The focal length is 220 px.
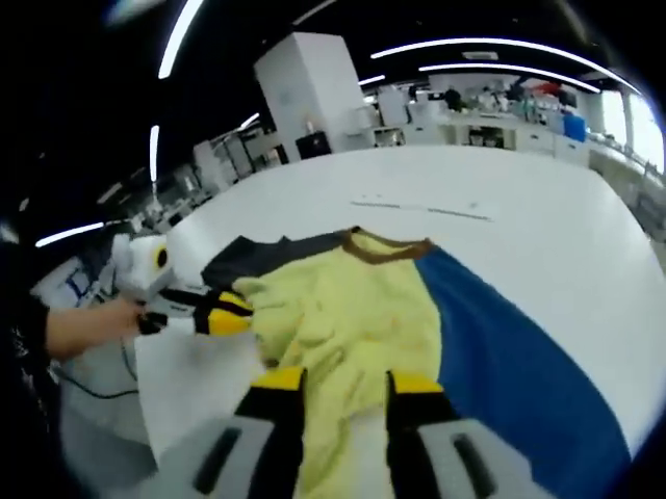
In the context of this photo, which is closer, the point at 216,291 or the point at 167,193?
the point at 216,291

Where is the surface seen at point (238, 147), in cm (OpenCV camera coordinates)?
(-269.5, -317.5, 464.1)

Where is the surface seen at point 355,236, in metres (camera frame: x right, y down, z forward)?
(0.021, -0.049, 0.339)

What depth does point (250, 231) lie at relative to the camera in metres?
0.528

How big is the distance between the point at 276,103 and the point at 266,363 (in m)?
3.587

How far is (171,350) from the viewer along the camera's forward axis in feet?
0.881

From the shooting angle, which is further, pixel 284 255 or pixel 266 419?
pixel 284 255

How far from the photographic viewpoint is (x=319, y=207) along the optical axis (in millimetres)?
500

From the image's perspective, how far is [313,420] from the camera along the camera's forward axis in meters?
0.130

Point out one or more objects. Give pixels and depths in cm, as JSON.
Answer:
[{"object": "brown collar", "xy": [386, 246], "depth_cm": 29.9}, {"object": "thin strip", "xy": [454, 214], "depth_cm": 32.1}]

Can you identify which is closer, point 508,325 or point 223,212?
point 508,325

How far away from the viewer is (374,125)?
224.9cm

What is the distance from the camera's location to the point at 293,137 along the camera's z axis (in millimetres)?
2776

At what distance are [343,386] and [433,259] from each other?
0.599 ft

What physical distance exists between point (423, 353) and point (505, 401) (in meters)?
0.085

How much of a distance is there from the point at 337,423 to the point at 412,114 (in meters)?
2.450

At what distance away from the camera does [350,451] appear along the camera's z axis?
0.115 meters

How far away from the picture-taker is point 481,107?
3095mm
